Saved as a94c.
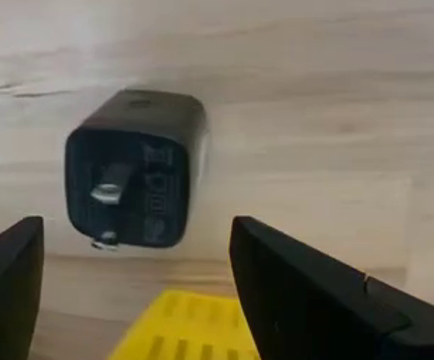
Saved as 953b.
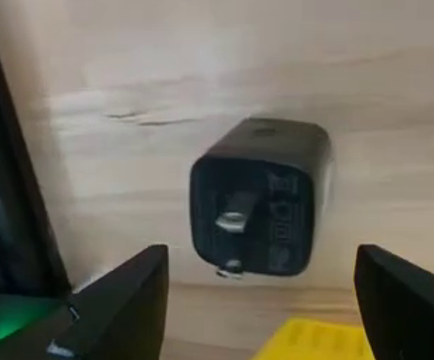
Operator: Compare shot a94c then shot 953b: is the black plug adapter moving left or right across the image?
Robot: right
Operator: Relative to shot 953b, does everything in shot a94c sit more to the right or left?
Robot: left
